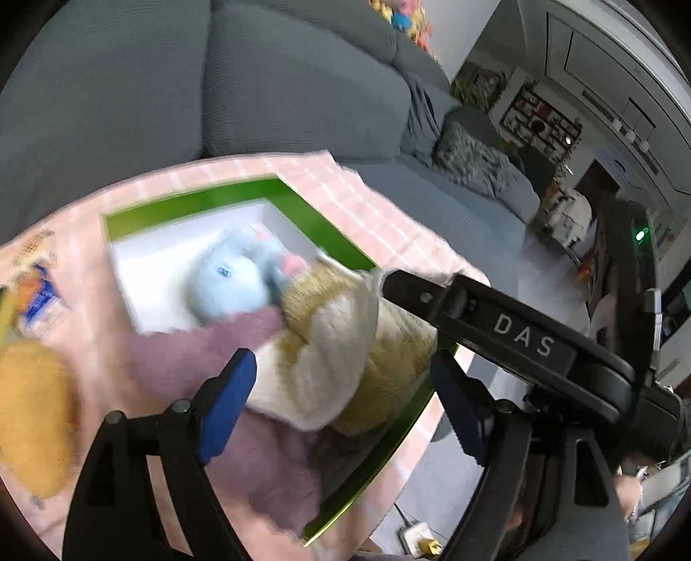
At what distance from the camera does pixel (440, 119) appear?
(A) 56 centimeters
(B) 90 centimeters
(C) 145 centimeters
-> B
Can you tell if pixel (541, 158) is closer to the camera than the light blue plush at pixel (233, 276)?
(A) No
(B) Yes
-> A
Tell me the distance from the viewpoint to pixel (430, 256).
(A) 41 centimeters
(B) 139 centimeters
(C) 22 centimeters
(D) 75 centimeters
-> A
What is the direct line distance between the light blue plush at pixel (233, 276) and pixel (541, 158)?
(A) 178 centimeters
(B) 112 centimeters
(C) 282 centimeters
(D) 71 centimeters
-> C
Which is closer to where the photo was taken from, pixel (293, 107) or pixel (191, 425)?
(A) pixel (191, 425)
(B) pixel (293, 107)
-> A
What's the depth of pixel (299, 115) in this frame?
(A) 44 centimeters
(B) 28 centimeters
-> A
